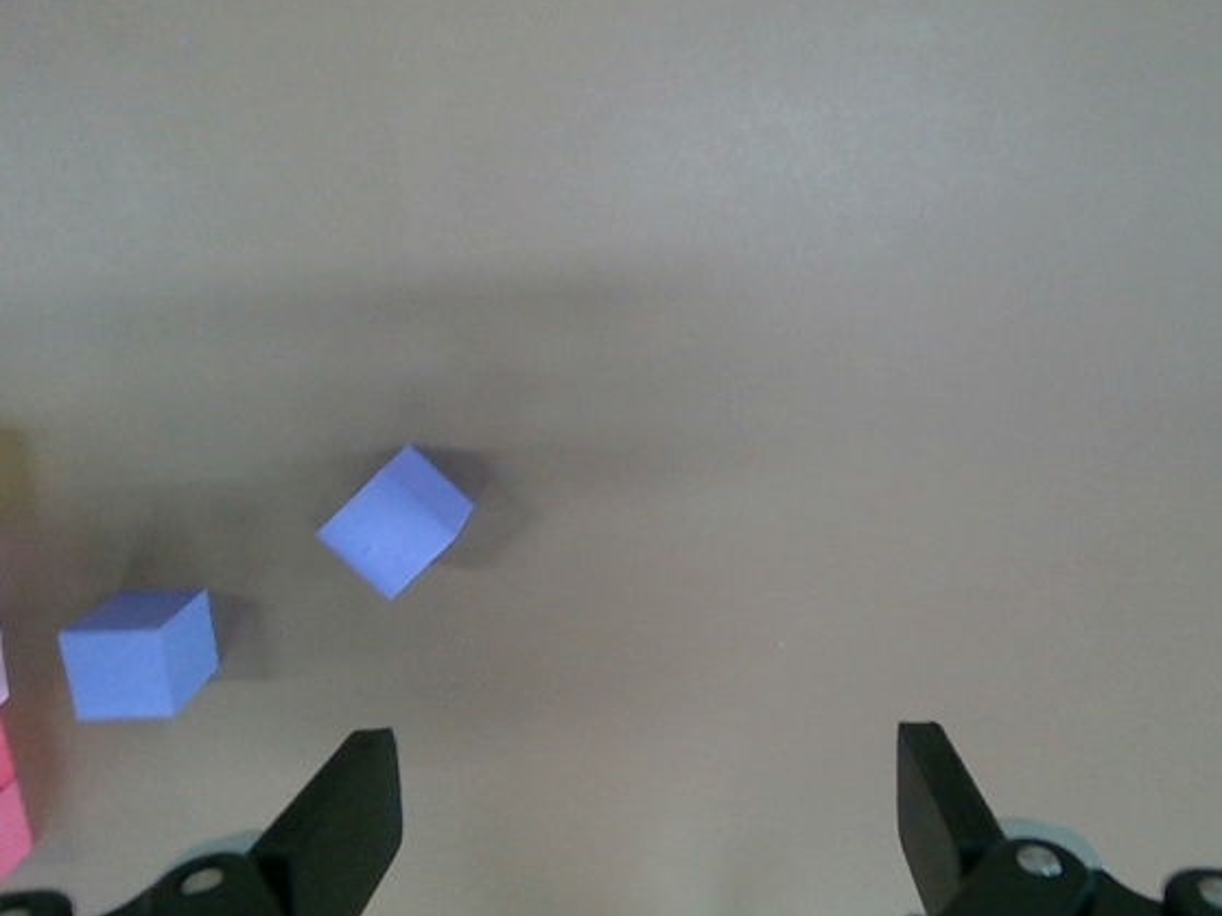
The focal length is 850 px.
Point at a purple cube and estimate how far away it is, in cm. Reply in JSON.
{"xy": [409, 510], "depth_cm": 50.7}
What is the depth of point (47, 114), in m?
0.496
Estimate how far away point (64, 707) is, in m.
0.591
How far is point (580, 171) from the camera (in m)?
0.522
